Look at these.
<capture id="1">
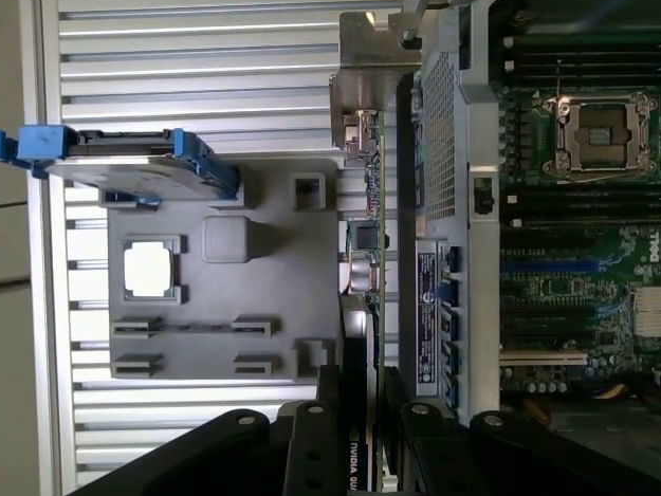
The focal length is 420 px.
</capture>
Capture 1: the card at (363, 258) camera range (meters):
0.166
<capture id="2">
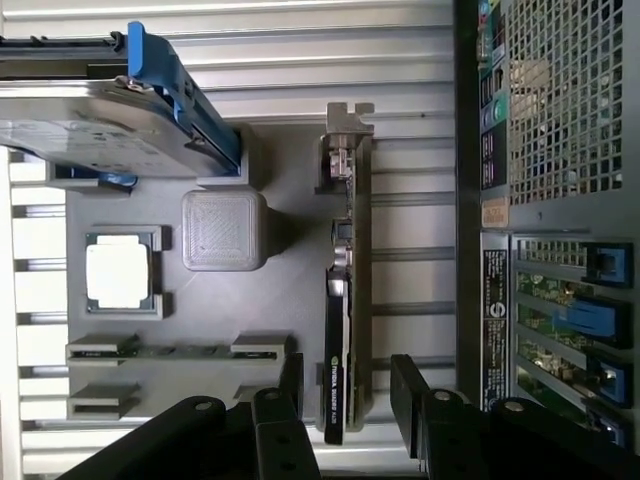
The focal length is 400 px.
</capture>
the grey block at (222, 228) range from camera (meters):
0.138
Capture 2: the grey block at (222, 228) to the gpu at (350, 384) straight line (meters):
0.115
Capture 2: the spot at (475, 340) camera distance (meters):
0.265
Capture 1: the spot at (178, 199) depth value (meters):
0.383
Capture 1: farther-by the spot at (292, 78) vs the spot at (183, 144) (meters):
0.165
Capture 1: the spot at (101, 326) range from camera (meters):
0.400
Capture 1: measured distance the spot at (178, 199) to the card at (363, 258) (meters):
0.270
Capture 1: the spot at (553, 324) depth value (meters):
0.373
